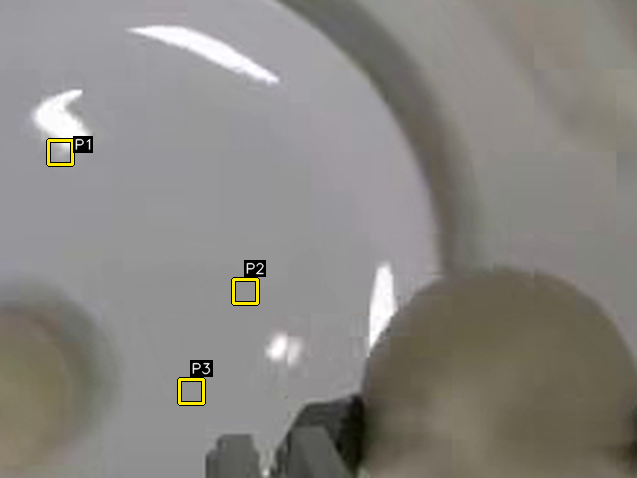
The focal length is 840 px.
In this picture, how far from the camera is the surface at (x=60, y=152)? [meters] The image puts the surface at (x=60, y=152) at a depth of 0.446 m.
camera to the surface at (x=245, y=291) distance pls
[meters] The surface at (x=245, y=291) sits 0.459 m from the camera.
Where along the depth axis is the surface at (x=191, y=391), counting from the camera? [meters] The distance from the camera to the surface at (x=191, y=391) is 0.470 m.
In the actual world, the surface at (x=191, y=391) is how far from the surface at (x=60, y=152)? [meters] The surface at (x=191, y=391) and the surface at (x=60, y=152) sit about 0.141 m from each other.
